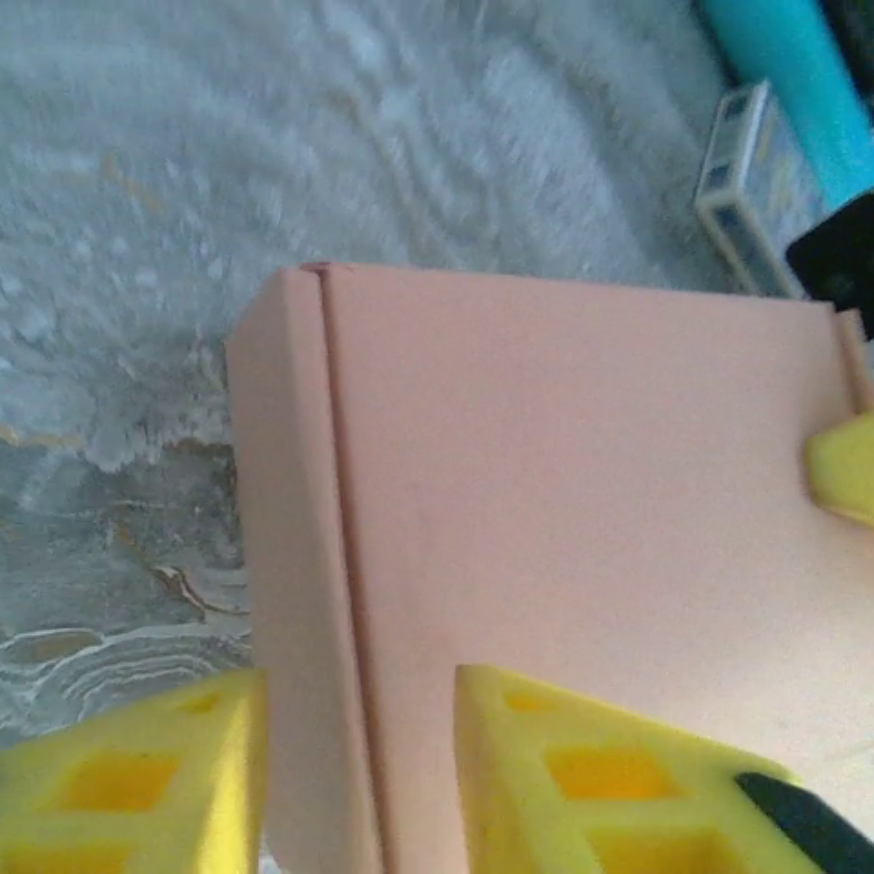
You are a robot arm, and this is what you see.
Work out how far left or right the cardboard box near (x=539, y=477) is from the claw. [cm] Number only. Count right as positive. 3.2
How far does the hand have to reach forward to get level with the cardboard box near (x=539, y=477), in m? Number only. 0.043
